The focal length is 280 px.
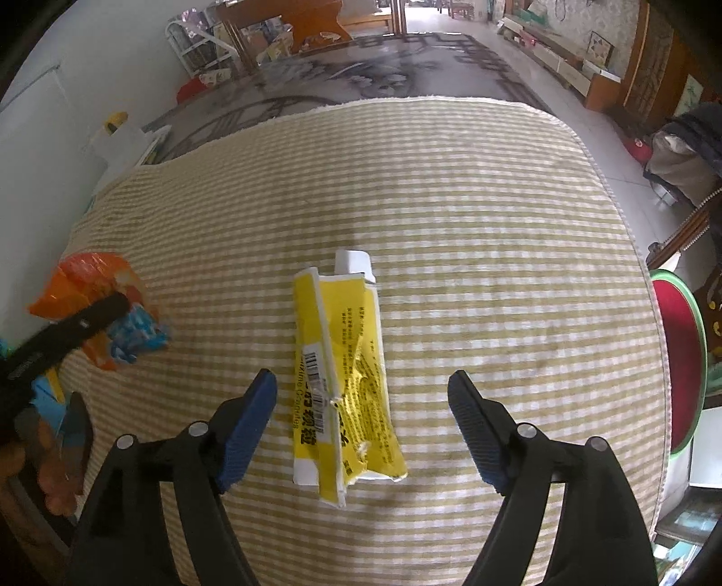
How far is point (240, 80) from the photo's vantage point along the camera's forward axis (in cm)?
40.2

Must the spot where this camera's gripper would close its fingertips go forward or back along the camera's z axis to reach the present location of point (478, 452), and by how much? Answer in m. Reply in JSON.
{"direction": "back", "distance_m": 0.052}

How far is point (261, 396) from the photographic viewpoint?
0.094 meters

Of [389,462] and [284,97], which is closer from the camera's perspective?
[389,462]

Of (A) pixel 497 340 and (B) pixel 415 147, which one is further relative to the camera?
(B) pixel 415 147

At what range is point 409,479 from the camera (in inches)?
5.32

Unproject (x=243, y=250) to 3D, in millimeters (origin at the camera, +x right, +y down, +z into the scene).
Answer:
(-98, -44, 212)

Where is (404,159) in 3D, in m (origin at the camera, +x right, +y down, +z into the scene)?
(0.037, -0.124, 0.215)

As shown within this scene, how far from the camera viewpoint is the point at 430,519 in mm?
123

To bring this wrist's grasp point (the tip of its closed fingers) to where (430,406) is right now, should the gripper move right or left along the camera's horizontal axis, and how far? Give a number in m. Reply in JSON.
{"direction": "right", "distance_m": 0.038}

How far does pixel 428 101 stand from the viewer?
0.244 meters

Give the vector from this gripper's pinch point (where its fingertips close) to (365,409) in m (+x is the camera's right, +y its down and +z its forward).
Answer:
(0.001, 0.014, -0.003)

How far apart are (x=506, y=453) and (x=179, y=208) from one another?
355 millimetres

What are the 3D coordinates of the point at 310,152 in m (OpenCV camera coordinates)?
(-0.050, -0.148, 0.241)

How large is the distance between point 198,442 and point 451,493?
137 millimetres

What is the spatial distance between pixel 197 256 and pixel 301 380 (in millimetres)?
167

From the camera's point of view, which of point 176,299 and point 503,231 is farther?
point 176,299

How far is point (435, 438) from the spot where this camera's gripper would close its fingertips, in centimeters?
5.9

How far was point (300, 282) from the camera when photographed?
0.437ft

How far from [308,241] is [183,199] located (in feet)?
0.641

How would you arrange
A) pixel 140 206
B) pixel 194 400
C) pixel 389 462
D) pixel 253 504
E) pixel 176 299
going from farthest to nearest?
pixel 140 206 → pixel 176 299 → pixel 194 400 → pixel 253 504 → pixel 389 462

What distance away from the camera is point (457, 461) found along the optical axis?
0.439 ft

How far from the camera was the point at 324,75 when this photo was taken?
320mm

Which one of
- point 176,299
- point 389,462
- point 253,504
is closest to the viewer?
point 389,462

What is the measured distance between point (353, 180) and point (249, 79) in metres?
0.450

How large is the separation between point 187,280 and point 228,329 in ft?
0.246

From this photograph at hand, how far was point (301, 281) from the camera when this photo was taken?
5.23 inches
